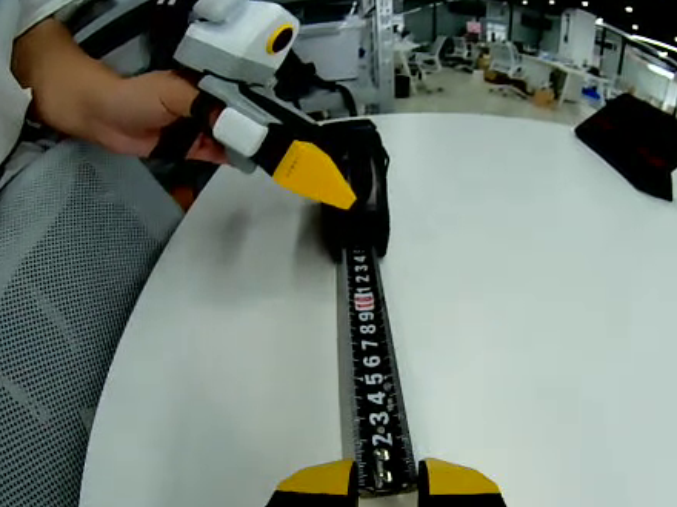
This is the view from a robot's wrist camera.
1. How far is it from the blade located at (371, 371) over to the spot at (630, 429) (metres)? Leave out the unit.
0.146
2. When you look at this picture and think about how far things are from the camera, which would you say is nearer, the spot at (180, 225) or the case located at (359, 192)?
case located at (359, 192)
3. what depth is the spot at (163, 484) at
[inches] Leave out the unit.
4.8
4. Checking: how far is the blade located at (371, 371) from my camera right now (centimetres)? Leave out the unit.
14.4
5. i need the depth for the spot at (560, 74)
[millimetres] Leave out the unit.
2978
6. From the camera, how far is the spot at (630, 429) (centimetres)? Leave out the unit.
9.9
